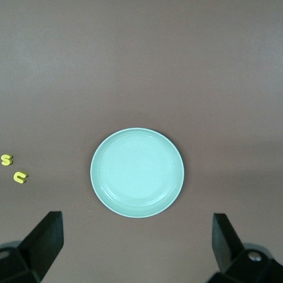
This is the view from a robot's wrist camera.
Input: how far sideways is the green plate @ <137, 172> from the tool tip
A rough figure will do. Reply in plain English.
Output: The left-right offset of the green plate @ <137, 172> with respect to the end effector is 0.03 metres left.
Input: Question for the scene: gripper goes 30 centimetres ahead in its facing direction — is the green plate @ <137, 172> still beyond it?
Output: Yes
